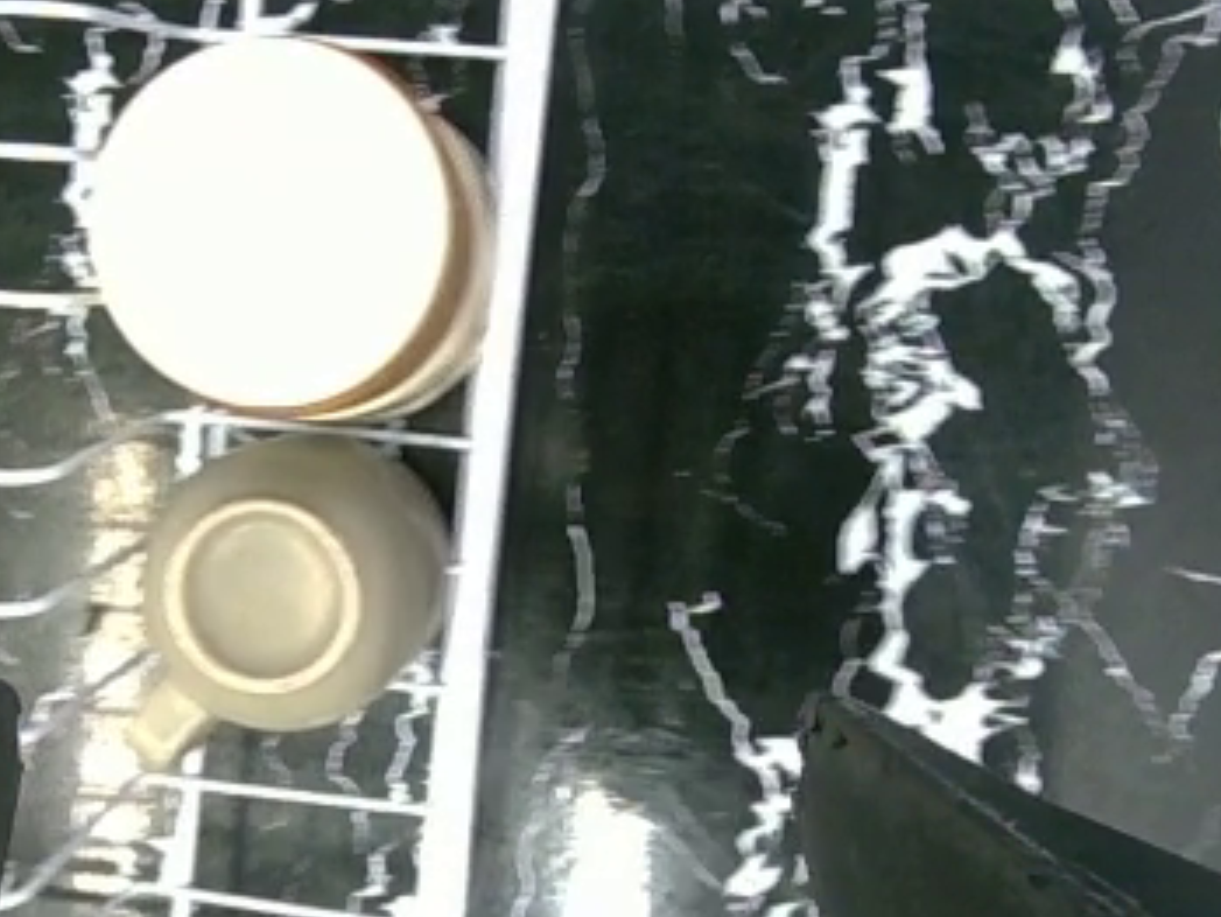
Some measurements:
What would you say the width of the tan cup at x=288, y=225 is, in inches? Format: JSON
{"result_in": 2.9}
Which of the tan cup at x=288, y=225 and the small olive-grey cup at x=288, y=586 is the camera farther from? Format: JSON
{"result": "small olive-grey cup"}
